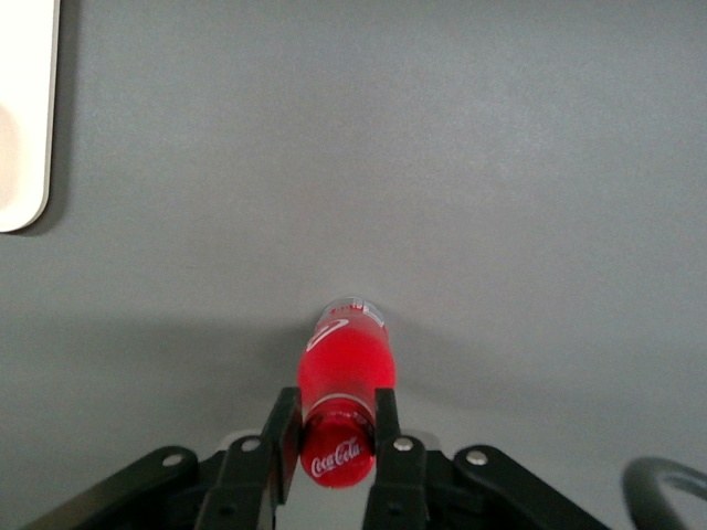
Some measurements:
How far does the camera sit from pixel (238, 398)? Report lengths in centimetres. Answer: 33.4 cm
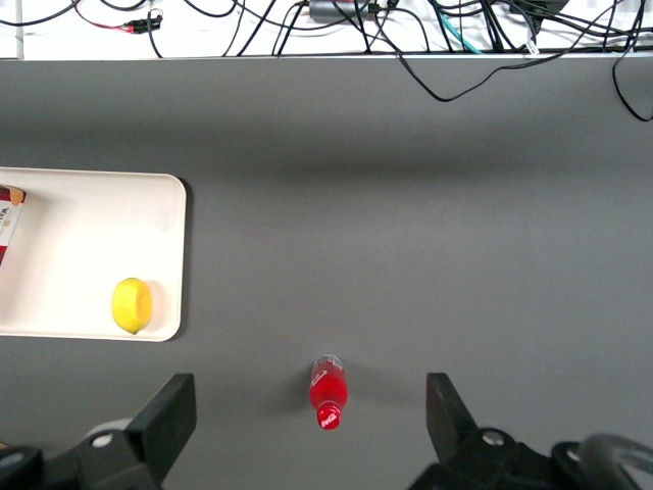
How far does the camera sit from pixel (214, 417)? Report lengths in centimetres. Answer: 63.1 cm
